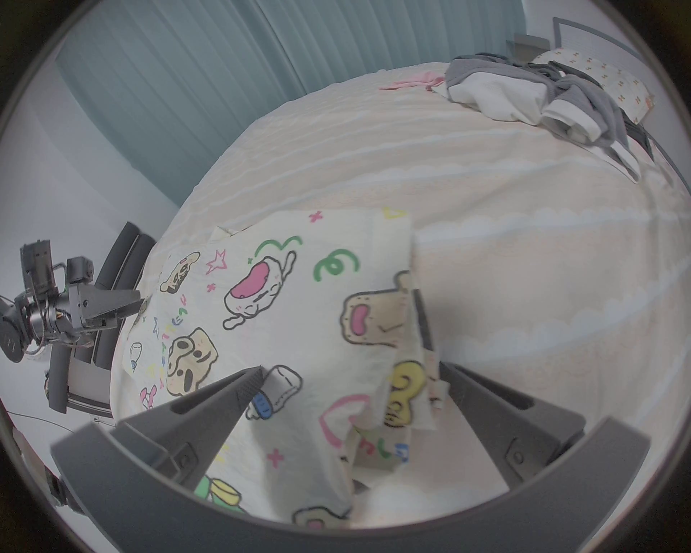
Input: Estimate the distance between the camera and point [460, 142].
1) 0.34 m
2) 0.16 m
3) 0.23 m
4) 0.50 m
Output: 2
Input: Give me the range from the camera to point [383, 133].
1) 0.31 m
2) 0.22 m
3) 0.15 m
4) 0.11 m
Output: 2
Input: Which of the two, point [205, 327] or point [420, 219], is further from the camera?
1) point [205, 327]
2) point [420, 219]
Output: 2
Input: How far off is point [429, 244] from whoever took this picture?
1) 0.36 m
2) 0.21 m
3) 0.12 m
Output: 3
